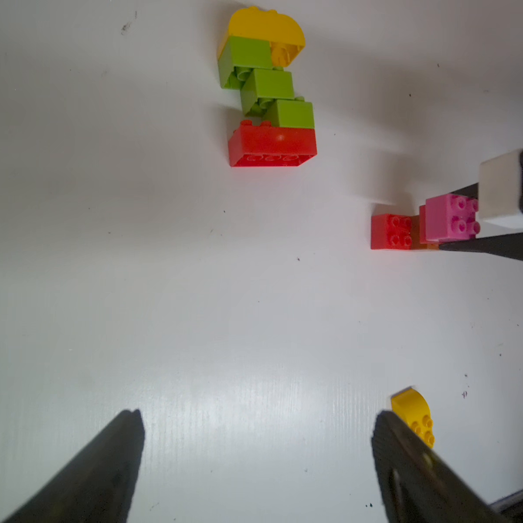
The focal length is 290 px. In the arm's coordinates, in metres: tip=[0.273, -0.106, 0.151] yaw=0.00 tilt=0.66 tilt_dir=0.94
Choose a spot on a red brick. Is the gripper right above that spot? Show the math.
Red brick: at (390, 232)
Going straight down, the gripper lands at: (182, 341)
Gap right in the picture ≈ 0.192 m
Gap up in the picture ≈ 0.085 m
Picture right, in the arm's axes = (cos(yaw), sin(yaw)) = (cos(0.00), sin(0.00)) = (1.000, 0.000)
Picture up, in the arm's axes = (-sin(yaw), cos(yaw)) = (0.000, 1.000)
Move = gap right × picture right + gap up × picture up = 0.192 × (1.000, 0.000) + 0.085 × (0.000, 1.000) = (0.192, 0.085) m
Goal = tip + move = (0.273, -0.106) + (0.192, 0.085) = (0.465, -0.021) m
Length of the move = √(0.192² + 0.085²) = 0.210 m
Lined up (within 0.02 m)? 0.210 ≥ 0.02, so no
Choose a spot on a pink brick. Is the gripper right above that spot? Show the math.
Pink brick: at (450, 217)
Going straight down, the gripper lands at: (182, 341)
Gap right in the picture ≈ 0.210 m
Gap up in the picture ≈ 0.091 m
Picture right, in the arm's axes = (cos(yaw), sin(yaw)) = (cos(0.00), sin(0.00)) = (1.000, 0.000)
Picture up, in the arm's axes = (-sin(yaw), cos(yaw)) = (0.000, 1.000)
Move = gap right × picture right + gap up × picture up = 0.210 × (1.000, 0.000) + 0.091 × (0.000, 1.000) = (0.210, 0.091) m
Goal = tip + move = (0.273, -0.106) + (0.210, 0.091) = (0.483, -0.015) m
Length of the move = √(0.210² + 0.091²) = 0.229 m
Lined up (within 0.02 m)? 0.229 ≥ 0.02, so no
